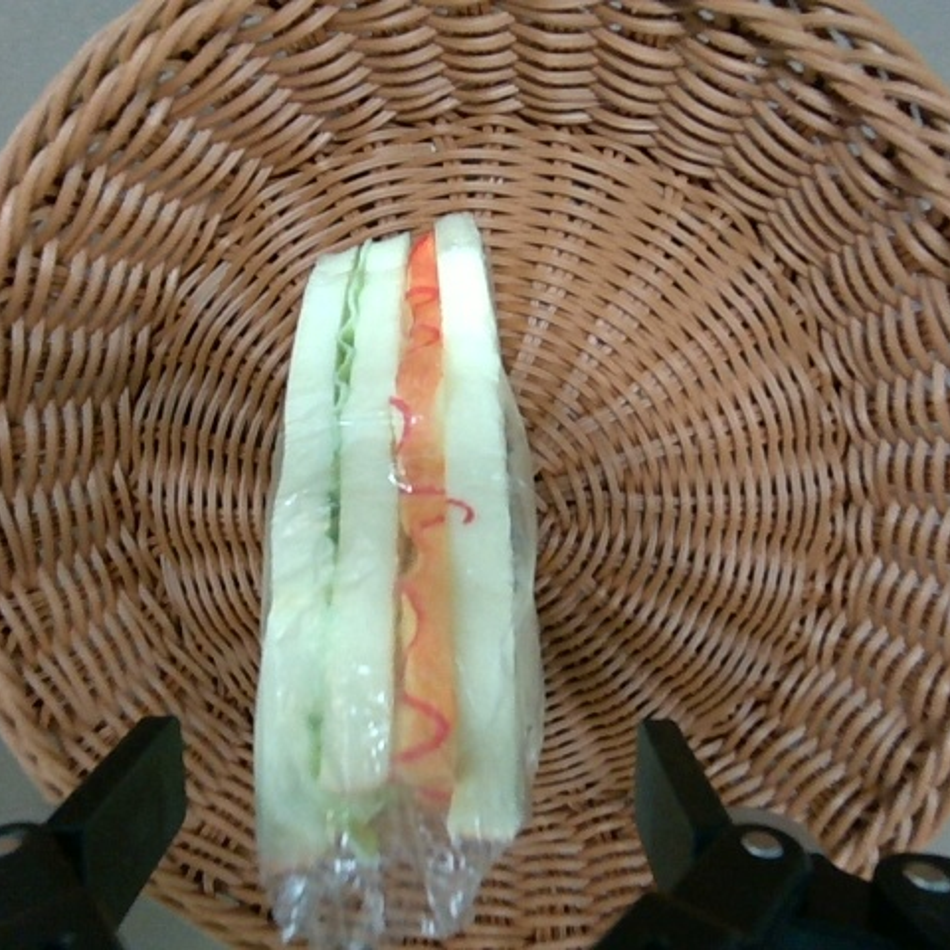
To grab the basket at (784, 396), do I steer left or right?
Right

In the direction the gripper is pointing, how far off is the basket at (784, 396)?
7.1 centimetres

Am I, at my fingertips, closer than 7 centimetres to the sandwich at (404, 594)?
Yes

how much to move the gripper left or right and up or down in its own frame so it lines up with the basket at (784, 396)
Right: 10.3 centimetres / up: 6.7 centimetres

